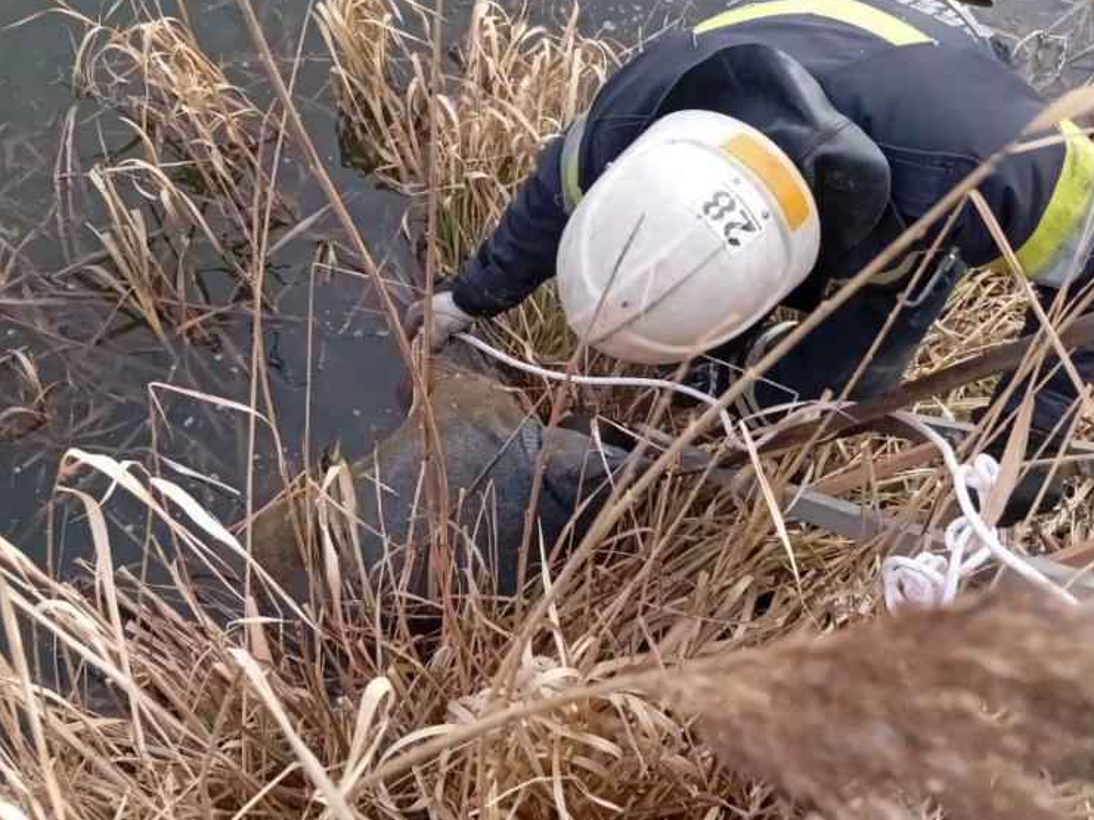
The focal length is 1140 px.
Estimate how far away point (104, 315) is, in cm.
205.5
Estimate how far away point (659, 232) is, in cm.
112.3
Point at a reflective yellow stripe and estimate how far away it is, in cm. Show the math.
Pixel: (826, 9)
Edges: (700, 22), (932, 39)
Apparent span = √((932 − 700)² + (39 − 22)²) = 233 px
Real span ≈ 28.4 cm
Depth = focal length × real span / apparent span = 1140 × 28.4 / 233 = 139.0 cm
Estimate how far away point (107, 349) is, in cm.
203.6
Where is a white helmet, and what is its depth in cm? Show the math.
Pixel: (687, 241)
Edges: (576, 331), (787, 158)
Apparent span = √((787 − 576)² + (331 − 158)²) = 273 px
Real span ≈ 27.6 cm
Depth = focal length × real span / apparent span = 1140 × 27.6 / 273 = 115.3 cm
